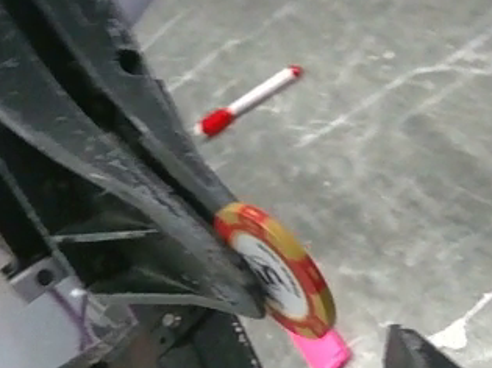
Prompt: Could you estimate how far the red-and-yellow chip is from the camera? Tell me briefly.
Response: Close to 166 mm.

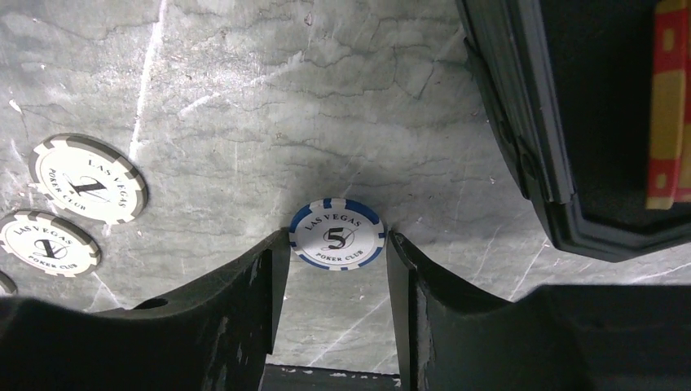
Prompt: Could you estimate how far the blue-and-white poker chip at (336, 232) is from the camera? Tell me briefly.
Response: Close to 145 mm.

